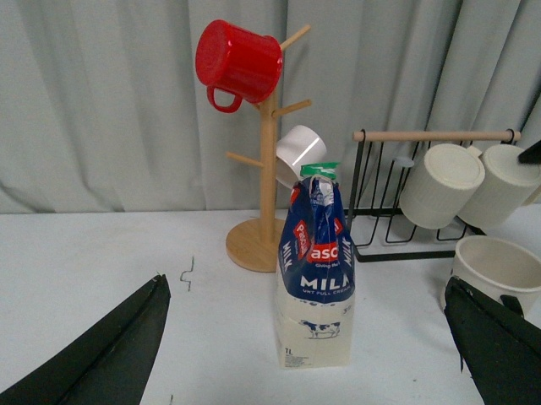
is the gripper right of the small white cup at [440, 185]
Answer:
no
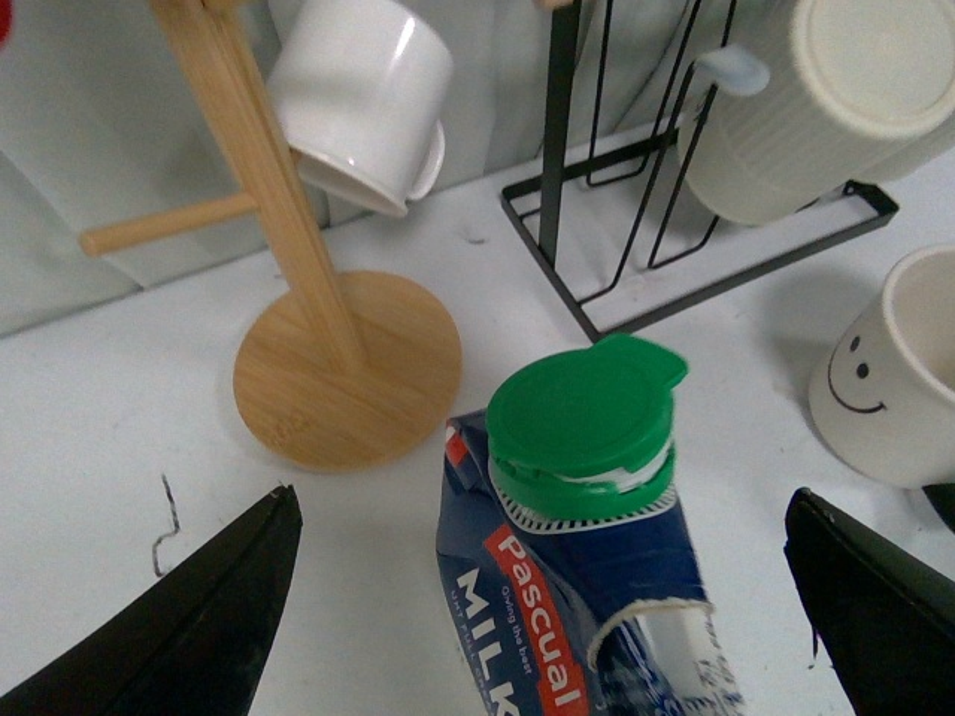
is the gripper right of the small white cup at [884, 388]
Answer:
no
